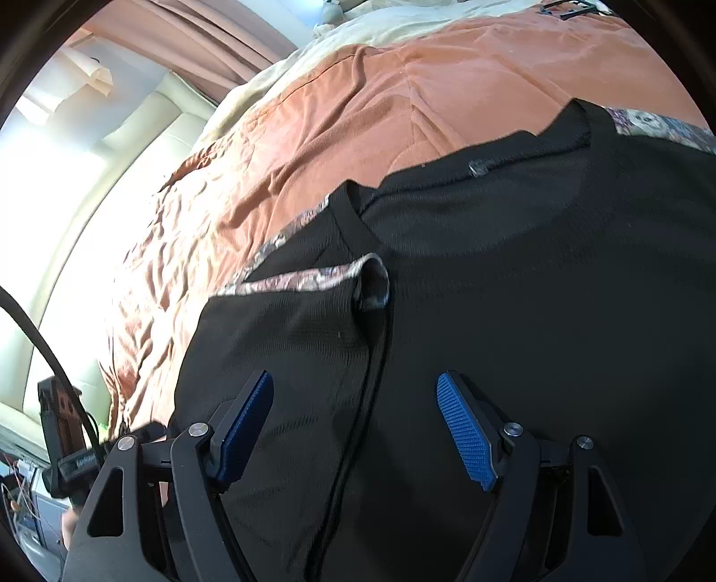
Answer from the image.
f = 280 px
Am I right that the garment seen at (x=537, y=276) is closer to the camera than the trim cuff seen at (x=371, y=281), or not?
Yes.
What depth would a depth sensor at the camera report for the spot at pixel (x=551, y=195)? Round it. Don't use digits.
Eleven centimetres.
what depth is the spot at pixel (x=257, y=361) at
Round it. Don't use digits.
Eighteen centimetres.
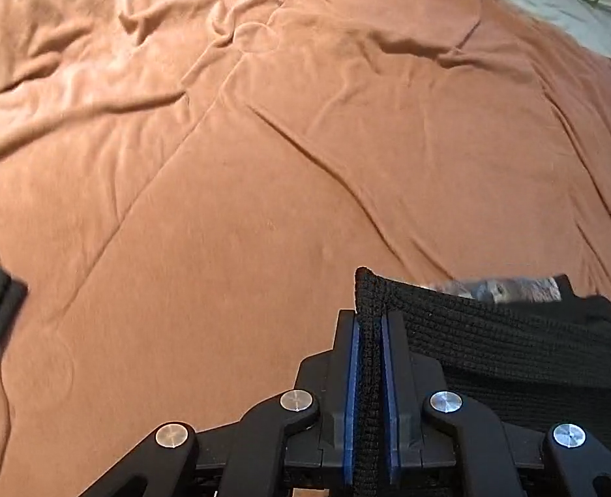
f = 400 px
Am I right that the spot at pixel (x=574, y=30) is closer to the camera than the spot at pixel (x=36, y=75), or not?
No.
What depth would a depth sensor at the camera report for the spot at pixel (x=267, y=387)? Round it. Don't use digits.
Twenty-two centimetres.
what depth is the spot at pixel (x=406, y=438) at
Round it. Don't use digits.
Seven centimetres.
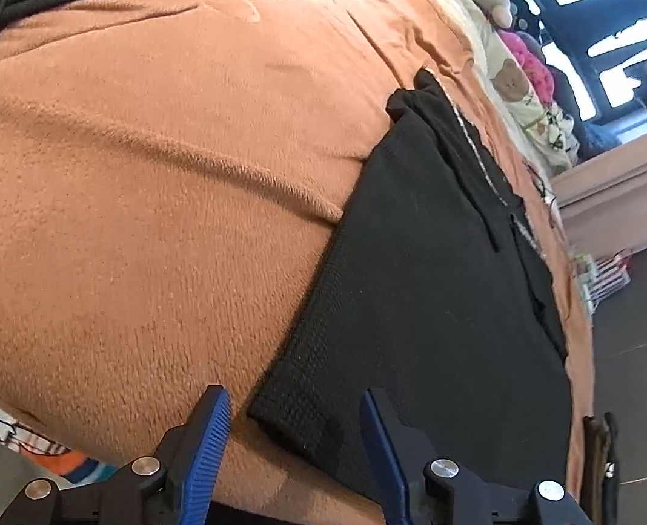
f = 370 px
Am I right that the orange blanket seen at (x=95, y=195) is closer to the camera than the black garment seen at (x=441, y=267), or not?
Yes.
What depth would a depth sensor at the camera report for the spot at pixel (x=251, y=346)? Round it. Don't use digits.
Thirteen centimetres.
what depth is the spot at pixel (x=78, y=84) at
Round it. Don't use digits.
Eleven centimetres.
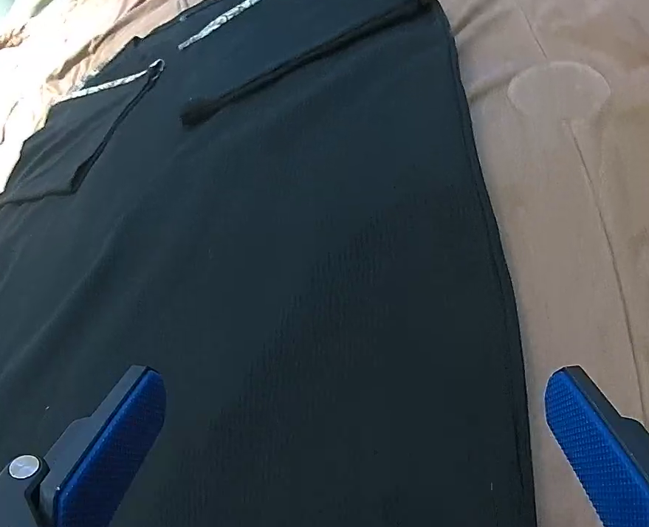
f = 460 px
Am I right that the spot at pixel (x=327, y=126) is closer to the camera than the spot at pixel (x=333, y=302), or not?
No.
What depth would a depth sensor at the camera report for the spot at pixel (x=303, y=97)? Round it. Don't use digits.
Thirty-one centimetres.
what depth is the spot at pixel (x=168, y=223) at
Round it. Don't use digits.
Thirty centimetres.
